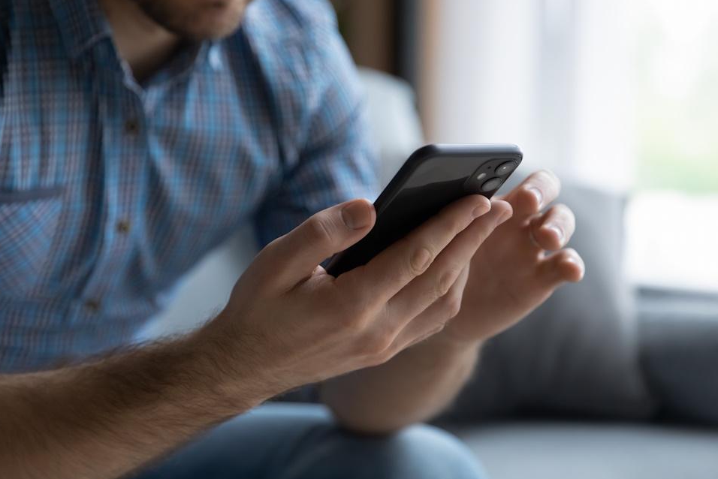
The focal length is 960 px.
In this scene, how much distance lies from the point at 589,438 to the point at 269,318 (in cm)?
98

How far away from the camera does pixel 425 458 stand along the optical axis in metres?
1.08

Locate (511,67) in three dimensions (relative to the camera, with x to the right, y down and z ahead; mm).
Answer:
(408, -463, 2602)

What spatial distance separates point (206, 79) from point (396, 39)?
1735 mm

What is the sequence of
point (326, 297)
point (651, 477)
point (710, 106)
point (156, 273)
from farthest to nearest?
point (710, 106)
point (651, 477)
point (156, 273)
point (326, 297)

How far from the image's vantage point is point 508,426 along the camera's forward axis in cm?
163

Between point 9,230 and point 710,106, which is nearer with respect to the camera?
point 9,230

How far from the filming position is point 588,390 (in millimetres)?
1629

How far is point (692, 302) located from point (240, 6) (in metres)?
1.11

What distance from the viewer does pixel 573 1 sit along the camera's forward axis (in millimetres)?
2520

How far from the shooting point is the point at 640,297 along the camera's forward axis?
6.10 ft

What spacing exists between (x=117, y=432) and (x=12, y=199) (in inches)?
13.0

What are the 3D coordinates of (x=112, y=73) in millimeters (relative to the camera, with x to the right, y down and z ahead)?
(-271, -182, 1052)

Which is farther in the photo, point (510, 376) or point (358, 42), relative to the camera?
point (358, 42)

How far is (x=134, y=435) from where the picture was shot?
79 centimetres

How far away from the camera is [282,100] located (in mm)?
1183

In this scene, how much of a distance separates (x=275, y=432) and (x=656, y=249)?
1.87 metres

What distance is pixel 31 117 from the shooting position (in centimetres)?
100

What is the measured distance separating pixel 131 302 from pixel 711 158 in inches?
78.3

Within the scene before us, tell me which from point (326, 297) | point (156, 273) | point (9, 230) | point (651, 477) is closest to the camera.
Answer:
point (326, 297)

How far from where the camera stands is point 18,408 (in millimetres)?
803

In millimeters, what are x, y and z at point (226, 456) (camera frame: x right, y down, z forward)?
(-157, 256, 1129)

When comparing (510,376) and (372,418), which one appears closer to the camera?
(372,418)
